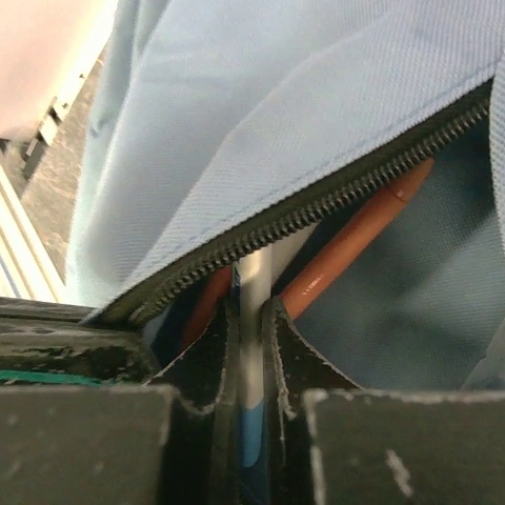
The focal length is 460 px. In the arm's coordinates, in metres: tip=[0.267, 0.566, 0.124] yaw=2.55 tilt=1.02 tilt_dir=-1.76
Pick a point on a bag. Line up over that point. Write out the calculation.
Bag: pixel (351, 97)
Spot straight below the gripper: (253, 305)
Gap right in the picture ≈ 0.045 m
Gap up in the picture ≈ 0.052 m
Picture right, in the arm's axes = (cos(yaw), sin(yaw)) = (cos(2.55), sin(2.55)) = (-0.830, 0.558)
Picture up, in the arm's axes = (-sin(yaw), cos(yaw)) = (-0.558, -0.830)
Move = gap right · picture right + gap up · picture up = 0.045 · (-0.830, 0.558) + 0.052 · (-0.558, -0.830) = (-0.066, -0.018) m
Goal = tip + move = (0.267, 0.566) + (-0.066, -0.018) = (0.201, 0.548) m
Length of the move = √((-0.066)² + (-0.018)²) = 0.068 m
Lined up before the move (within 0.02 m)? 0.068 ≥ 0.02, so no
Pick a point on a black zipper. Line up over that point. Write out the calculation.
Black zipper: pixel (389, 162)
Spot straight below the gripper: (253, 305)
Gap right in the picture ≈ 0.053 m
Gap up in the picture ≈ 0.036 m
Picture right, in the arm's axes = (cos(yaw), sin(yaw)) = (cos(2.55), sin(2.55)) = (-0.830, 0.558)
Picture up, in the arm's axes = (-sin(yaw), cos(yaw)) = (-0.558, -0.830)
Move = gap right · picture right + gap up · picture up = 0.053 · (-0.830, 0.558) + 0.036 · (-0.558, -0.830) = (-0.064, 0.000) m
Goal = tip + move = (0.267, 0.566) + (-0.064, 0.000) = (0.203, 0.566) m
Length of the move = √((-0.064)² + 0.000²) = 0.064 m
Lined up before the move (within 0.02 m)? 0.064 ≥ 0.02, so no
